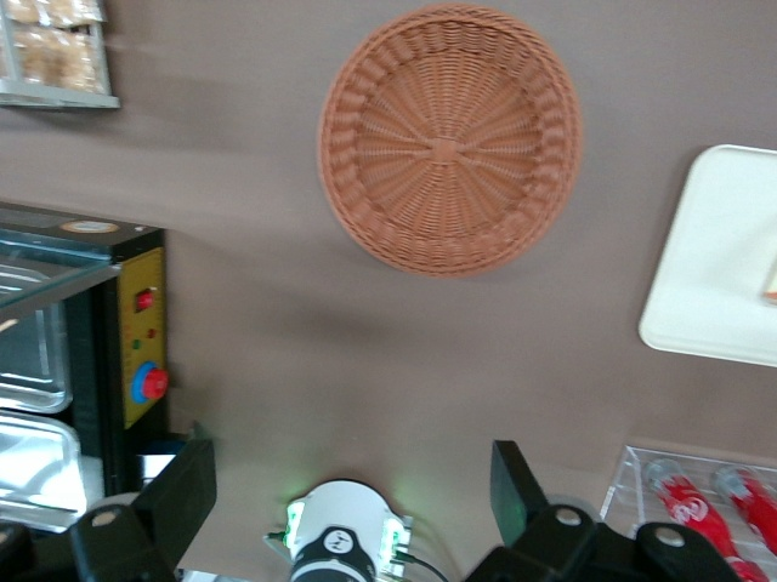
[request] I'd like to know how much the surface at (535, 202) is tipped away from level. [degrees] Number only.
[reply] 56
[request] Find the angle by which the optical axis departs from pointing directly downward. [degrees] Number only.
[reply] 19
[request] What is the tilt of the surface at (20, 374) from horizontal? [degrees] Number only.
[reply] 6
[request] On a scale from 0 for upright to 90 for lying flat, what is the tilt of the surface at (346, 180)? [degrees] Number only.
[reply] 34
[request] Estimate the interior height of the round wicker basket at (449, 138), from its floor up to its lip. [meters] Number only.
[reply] 0.044
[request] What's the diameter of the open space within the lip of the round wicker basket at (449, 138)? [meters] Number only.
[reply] 0.276
